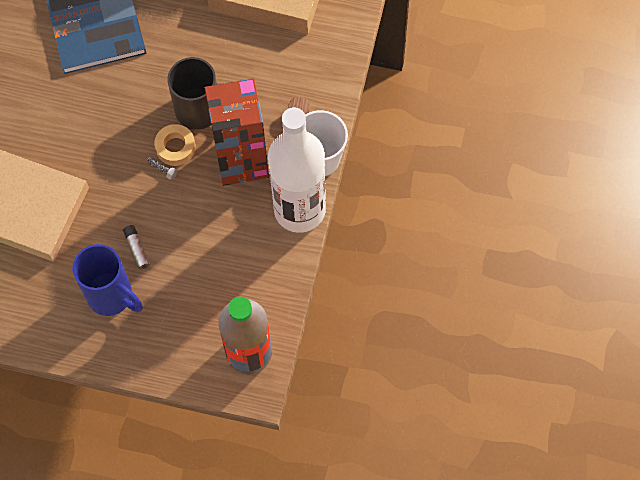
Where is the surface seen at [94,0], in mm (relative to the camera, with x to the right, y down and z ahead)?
(-347, -368, 2252)

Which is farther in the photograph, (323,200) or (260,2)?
(260,2)

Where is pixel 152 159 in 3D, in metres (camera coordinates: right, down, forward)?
(-0.247, -0.119, 2.159)

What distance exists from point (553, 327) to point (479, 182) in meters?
0.319

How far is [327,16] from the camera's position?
2.254 meters

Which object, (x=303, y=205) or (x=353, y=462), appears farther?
(x=353, y=462)

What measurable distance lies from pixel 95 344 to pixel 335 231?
817 millimetres

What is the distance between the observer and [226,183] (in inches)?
84.53

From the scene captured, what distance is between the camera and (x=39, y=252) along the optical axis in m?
2.095

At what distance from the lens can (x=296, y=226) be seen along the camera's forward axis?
210.4 cm

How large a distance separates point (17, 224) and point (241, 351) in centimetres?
40.4

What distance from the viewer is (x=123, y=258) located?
2.115 m

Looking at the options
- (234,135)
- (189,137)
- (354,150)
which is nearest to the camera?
(234,135)

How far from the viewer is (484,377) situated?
105.64 inches

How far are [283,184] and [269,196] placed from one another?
6.96 inches

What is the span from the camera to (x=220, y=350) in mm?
2063

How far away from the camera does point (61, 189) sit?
6.969 feet
